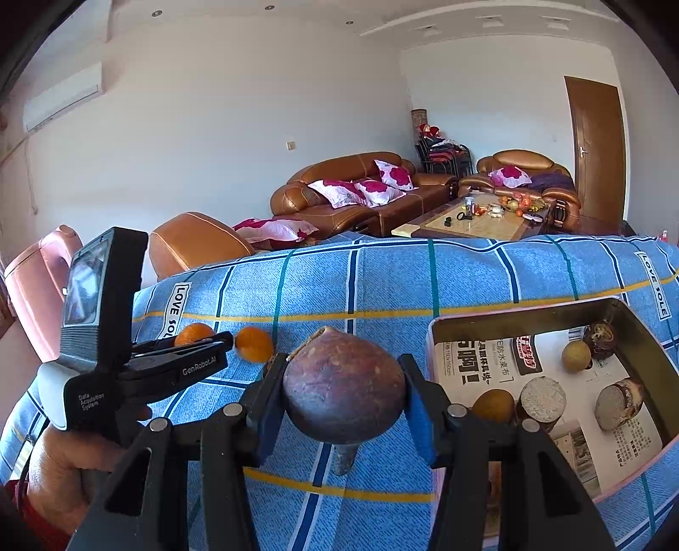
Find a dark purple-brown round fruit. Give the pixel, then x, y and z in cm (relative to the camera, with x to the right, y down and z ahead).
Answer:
(343, 388), at (0.1, 3.3, 8.6)

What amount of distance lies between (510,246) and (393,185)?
8.700 feet

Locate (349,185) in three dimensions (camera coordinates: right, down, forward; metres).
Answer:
(0.064, -0.953, 2.202)

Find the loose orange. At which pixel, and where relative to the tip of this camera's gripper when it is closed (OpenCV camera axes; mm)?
[254,344], offset (-79, 11, 91)

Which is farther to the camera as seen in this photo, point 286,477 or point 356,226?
point 356,226

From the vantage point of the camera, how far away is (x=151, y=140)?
1.410 meters

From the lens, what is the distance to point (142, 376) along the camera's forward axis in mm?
98

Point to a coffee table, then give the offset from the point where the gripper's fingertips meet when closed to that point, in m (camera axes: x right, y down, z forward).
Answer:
[475,221], offset (0.796, -0.463, 1.255)

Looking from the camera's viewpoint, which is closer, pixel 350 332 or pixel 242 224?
pixel 350 332

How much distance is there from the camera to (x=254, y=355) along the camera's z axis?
22.0cm

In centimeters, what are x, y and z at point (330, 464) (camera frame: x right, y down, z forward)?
(-0.7, 11.2, 14.3)

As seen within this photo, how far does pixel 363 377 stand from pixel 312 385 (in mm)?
18

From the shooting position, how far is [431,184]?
2.846m

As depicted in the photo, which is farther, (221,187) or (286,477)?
(221,187)

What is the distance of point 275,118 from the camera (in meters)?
2.118

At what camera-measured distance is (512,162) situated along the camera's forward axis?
2.586 meters

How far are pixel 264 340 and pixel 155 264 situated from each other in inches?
63.90

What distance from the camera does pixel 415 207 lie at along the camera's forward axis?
2.317 m

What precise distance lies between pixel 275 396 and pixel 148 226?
2.242m

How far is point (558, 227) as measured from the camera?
6.739 feet

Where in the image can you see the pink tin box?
[432, 339]
